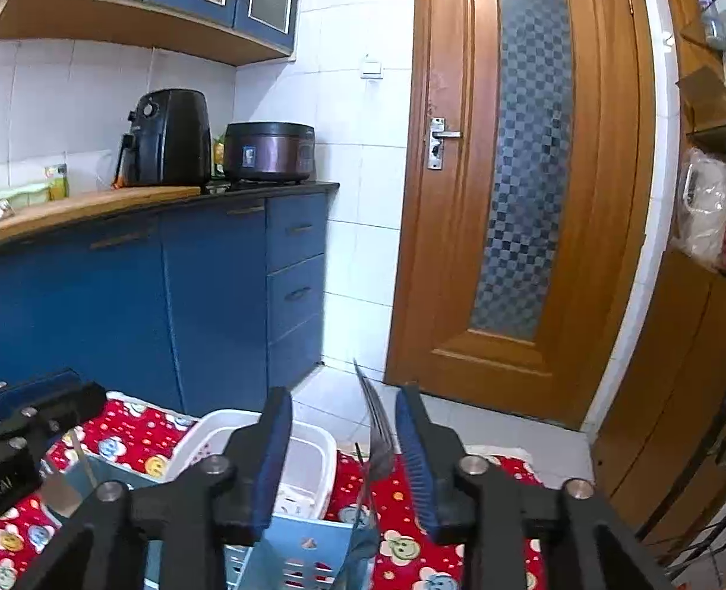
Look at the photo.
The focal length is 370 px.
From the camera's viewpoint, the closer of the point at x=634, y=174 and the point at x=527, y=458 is the point at x=527, y=458.
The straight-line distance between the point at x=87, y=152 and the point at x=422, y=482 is 1233 mm.
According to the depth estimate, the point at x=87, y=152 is 822 mm from the camera.
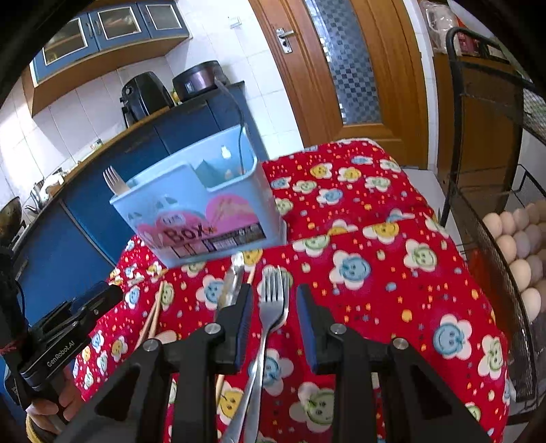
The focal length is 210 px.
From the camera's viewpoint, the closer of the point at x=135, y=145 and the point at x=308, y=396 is the point at x=308, y=396.
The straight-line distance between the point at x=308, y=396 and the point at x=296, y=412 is 16 mm.
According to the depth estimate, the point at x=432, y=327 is 114 mm from the camera.
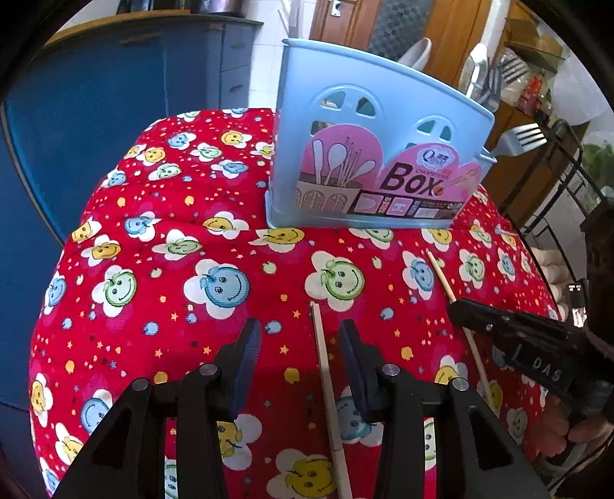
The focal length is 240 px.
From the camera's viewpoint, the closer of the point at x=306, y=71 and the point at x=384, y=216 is the point at x=306, y=71.
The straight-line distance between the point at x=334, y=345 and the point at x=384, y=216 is 107 mm.
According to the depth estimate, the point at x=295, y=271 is 148 mm from the camera.
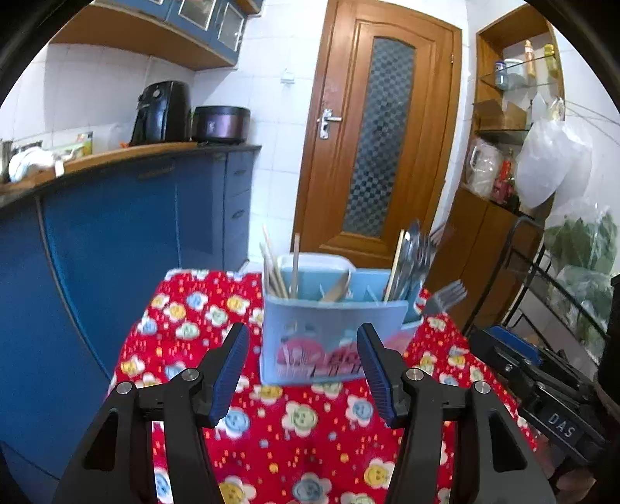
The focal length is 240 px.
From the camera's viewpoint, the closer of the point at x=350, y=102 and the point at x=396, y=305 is the point at x=396, y=305.
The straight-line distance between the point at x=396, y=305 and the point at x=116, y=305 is 636 mm.
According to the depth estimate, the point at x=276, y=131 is 1241 mm from the camera.
